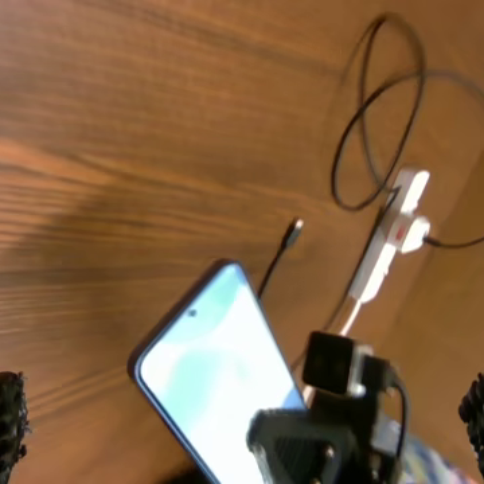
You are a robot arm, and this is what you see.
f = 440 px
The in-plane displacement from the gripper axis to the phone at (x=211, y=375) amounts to 11mm left and 78mm down.
